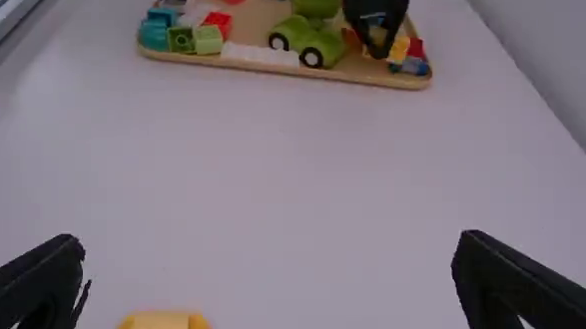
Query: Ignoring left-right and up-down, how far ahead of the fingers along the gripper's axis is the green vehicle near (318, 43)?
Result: 401 mm
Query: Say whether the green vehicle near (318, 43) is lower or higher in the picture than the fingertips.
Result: higher
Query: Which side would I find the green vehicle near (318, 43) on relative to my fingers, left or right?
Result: right
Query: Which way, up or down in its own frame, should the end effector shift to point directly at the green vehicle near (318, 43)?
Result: down
